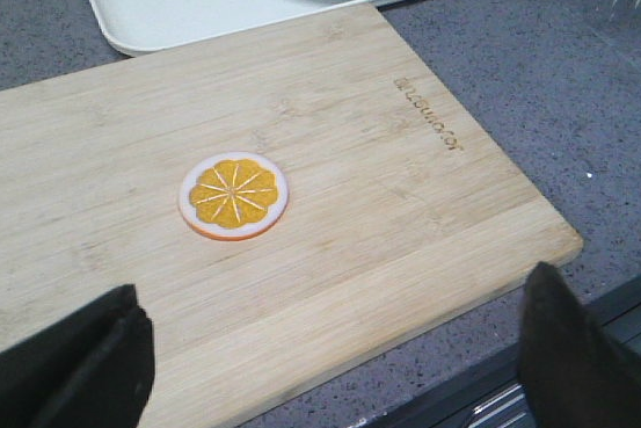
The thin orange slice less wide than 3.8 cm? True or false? False
